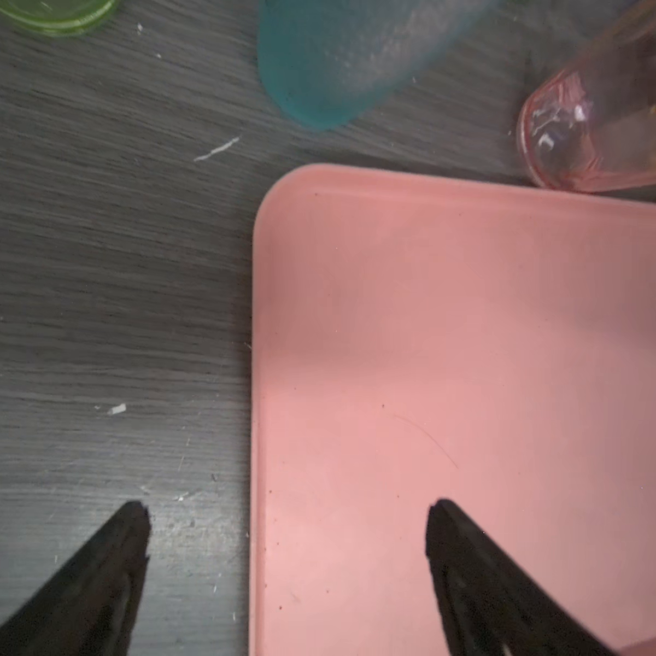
tool-frame planar fingertip move to the tall blue tumbler (mm; count right and down as positive) = (19, -105)
required lateral move for the salmon-pink tray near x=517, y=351 = right
forward TCP travel left to the tall blue tumbler (mm) = 79
the salmon-pink tray camera distance (mm) = 212
